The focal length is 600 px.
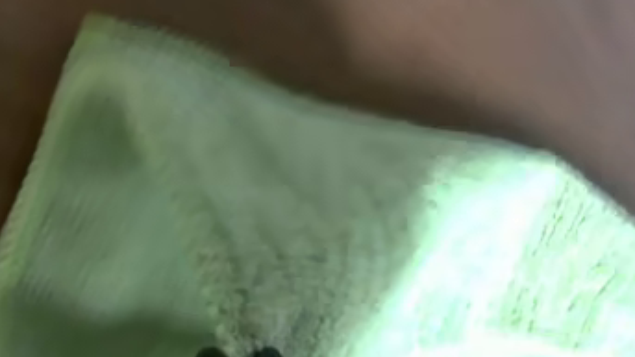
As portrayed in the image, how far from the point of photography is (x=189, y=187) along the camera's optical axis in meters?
0.147

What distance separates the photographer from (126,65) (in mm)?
137

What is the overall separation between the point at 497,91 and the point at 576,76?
0.058 metres

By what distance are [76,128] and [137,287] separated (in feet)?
0.139

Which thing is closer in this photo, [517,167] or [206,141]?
[206,141]

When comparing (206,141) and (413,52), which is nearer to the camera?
(206,141)

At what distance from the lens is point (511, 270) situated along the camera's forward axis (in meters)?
0.236

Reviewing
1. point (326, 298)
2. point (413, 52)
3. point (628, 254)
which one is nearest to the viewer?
point (326, 298)

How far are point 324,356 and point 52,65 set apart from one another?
0.111 meters

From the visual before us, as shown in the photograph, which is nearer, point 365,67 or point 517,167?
point 365,67

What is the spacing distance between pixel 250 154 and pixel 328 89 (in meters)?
0.038

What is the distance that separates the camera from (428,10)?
0.689 feet

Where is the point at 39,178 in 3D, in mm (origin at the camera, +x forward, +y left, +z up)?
(131, 64, 0)

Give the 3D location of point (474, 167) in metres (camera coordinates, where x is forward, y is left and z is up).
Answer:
(0.214, -0.052, 0.004)

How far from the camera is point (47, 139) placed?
131mm

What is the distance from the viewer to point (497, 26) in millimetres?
237

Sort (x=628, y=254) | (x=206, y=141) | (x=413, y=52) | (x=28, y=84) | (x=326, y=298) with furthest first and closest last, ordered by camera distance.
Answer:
1. (x=628, y=254)
2. (x=413, y=52)
3. (x=326, y=298)
4. (x=206, y=141)
5. (x=28, y=84)

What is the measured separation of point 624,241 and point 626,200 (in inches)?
2.57

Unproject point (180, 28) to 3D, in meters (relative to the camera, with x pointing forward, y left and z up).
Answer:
(0.151, 0.035, 0.039)

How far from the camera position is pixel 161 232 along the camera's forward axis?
14.7 centimetres

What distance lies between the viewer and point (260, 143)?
166mm

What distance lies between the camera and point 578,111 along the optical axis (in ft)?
0.939
